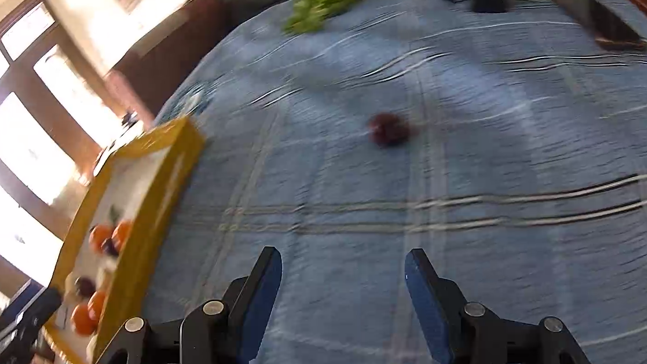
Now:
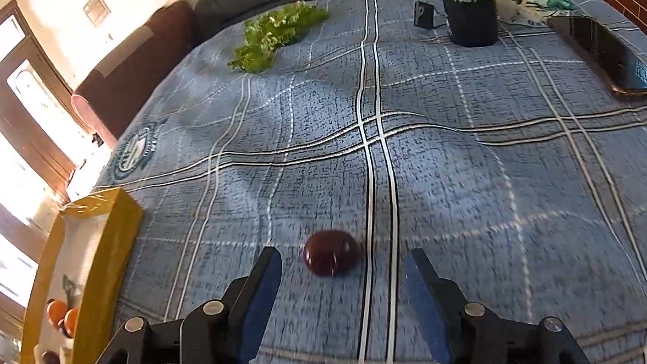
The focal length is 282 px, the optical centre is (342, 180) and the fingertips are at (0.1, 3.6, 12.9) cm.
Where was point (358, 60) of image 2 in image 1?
[397, 22]
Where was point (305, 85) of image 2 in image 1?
[357, 37]
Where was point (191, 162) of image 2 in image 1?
[252, 99]
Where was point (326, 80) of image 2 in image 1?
[374, 34]
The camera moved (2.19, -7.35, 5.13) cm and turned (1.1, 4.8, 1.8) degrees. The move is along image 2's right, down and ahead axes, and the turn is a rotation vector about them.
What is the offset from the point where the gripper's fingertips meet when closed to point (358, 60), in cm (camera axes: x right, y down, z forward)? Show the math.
Same point in image 1: (397, 22)
Lens distortion: too large to triangulate
Depth ≈ 27.7 cm
Right of the camera ≈ 1.7 cm
Down from the camera ≈ -12.6 cm
Offset = (right, down, depth) − fingertips = (1.7, -12.6, 27.7) − (0.1, 3.6, 12.9) = (1.6, -16.2, 14.8) cm
Between the fingers? no
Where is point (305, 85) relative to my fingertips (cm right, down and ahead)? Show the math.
Same point in image 1: (357, 37)
Lens distortion: too large to triangulate
Depth ≈ 24.9 cm
Right of the camera ≈ -3.3 cm
Down from the camera ≈ -8.7 cm
Offset = (right, down, depth) − fingertips = (-3.3, -8.7, 24.9) − (0.1, 3.6, 12.9) = (-3.4, -12.3, 12.0) cm
Between the fingers? no
